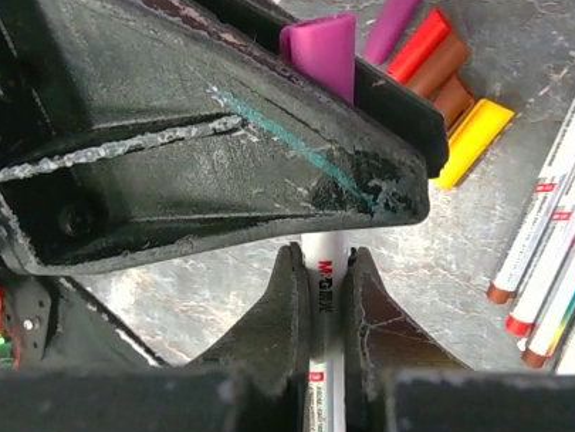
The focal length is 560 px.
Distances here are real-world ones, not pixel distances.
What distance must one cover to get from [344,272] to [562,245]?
119mm

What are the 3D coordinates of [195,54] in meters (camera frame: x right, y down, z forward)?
(-0.015, -0.026, 0.091)

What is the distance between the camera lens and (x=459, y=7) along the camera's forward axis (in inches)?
8.44

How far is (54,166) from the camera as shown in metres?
0.107

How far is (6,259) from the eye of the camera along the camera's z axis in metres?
0.117

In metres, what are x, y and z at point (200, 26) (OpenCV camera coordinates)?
(-0.014, -0.031, 0.092)

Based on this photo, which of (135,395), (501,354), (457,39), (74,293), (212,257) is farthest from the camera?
(74,293)

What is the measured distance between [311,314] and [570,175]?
140 millimetres

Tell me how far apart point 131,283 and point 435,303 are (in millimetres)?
219

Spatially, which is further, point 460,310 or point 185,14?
point 460,310

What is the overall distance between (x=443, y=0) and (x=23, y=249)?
181 mm

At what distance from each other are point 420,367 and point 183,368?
0.047 meters

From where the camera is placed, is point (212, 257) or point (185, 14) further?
point (212, 257)

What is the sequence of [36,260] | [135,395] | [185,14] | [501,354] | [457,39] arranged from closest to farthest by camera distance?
[135,395], [185,14], [36,260], [457,39], [501,354]

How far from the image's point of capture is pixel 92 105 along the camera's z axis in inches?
4.25

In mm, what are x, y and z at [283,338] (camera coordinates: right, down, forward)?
(0, 19, 87)

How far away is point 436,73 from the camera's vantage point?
212mm

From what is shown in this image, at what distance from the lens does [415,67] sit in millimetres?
220

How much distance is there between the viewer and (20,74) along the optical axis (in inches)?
4.27

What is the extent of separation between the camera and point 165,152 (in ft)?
0.352

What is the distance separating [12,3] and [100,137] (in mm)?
27

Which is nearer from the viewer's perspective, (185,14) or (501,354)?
(185,14)

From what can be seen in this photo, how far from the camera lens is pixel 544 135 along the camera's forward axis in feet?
0.665
